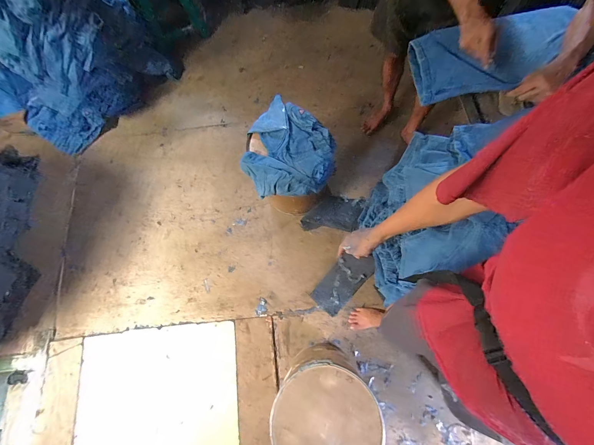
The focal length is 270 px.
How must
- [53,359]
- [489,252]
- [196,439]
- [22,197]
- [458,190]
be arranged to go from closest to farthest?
1. [458,190]
2. [489,252]
3. [196,439]
4. [53,359]
5. [22,197]

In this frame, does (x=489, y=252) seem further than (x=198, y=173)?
No

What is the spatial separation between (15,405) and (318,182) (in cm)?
182.7

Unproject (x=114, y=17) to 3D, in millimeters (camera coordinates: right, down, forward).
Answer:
(-1033, -1159, 1535)

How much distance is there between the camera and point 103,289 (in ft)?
5.004

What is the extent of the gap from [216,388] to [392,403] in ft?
2.770

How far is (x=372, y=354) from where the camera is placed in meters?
1.356

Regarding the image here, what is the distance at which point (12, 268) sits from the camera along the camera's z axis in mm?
1550

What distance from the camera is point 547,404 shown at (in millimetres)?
290

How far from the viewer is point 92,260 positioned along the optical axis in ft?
5.233

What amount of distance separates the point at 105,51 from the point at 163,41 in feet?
1.200

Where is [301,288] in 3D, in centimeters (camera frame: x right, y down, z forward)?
(2.2, 35.8, 147.7)

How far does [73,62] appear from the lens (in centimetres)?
154.2

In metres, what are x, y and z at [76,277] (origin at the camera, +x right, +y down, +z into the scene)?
(-1.276, 0.317, 1.571)

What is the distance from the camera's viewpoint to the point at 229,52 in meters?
2.088

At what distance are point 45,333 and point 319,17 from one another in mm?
3010

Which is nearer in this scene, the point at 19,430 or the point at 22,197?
the point at 19,430

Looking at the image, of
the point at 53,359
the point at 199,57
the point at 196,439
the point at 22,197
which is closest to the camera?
the point at 196,439

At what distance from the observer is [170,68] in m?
1.879

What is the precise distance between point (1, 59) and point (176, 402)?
2.010m

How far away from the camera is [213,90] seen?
6.487ft

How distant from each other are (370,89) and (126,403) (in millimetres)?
2387

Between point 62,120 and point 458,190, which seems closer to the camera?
point 458,190
